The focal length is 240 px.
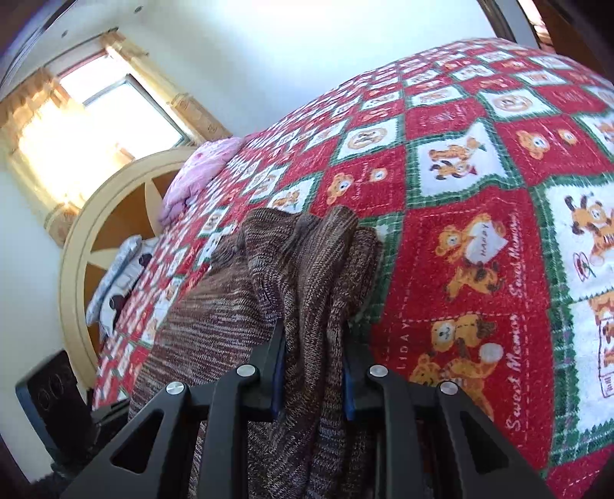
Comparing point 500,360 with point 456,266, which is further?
point 456,266

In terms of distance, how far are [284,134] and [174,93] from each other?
57.35 inches

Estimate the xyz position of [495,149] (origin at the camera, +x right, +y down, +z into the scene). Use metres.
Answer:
(0.140, -0.086, 0.120)

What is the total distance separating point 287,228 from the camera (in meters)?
0.145

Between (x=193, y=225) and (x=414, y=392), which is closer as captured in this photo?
(x=414, y=392)

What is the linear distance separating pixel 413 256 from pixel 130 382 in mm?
446

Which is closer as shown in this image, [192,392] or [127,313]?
[192,392]

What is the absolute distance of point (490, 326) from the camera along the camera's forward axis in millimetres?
75

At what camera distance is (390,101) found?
304mm

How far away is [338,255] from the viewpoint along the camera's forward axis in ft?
0.373

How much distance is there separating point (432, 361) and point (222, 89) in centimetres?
243.0

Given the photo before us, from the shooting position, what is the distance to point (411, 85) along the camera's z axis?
0.315 m

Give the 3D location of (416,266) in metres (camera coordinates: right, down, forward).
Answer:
(0.058, 0.001, 0.119)

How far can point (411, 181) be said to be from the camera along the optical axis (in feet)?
0.524

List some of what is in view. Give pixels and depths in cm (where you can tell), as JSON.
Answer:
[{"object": "cream headboard", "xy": [100, 215]}, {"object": "knit garment", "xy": [215, 315]}, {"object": "grey patterned cloth", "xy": [119, 276], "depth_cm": 78.4}, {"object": "window", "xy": [96, 123]}]

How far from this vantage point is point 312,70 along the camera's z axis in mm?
1387

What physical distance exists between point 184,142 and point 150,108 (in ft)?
1.588

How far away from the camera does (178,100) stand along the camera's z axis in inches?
49.65
